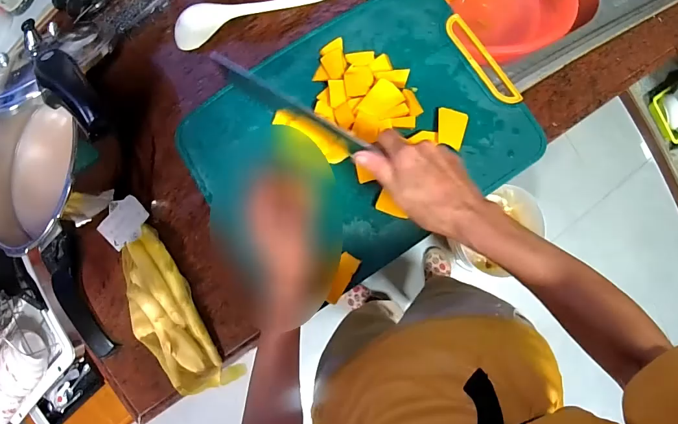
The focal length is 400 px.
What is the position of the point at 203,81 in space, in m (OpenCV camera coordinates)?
(-0.185, -0.174, 0.495)

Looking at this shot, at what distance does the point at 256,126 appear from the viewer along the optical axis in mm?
470

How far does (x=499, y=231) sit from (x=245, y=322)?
0.318 metres

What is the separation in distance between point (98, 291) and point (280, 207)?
29.5 centimetres

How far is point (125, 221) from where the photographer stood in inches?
17.86

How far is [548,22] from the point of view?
604 millimetres

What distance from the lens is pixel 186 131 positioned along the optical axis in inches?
19.01

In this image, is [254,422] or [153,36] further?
[153,36]

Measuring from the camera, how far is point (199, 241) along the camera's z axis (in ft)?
1.574

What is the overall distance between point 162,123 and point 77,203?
0.155 metres

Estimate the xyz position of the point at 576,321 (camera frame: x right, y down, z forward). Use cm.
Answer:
(19.4, 9.0, 27.8)

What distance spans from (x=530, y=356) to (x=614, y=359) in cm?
10.8

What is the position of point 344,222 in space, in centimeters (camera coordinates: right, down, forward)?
(0.7, 1.2, 46.0)

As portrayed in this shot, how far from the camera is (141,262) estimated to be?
0.458 meters

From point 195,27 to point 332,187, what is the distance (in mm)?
289

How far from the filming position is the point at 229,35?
0.501 m

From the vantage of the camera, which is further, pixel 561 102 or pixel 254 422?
pixel 561 102

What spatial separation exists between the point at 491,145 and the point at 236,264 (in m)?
0.342

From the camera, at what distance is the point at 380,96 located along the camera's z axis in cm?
44.3

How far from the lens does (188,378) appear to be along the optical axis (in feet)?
1.503
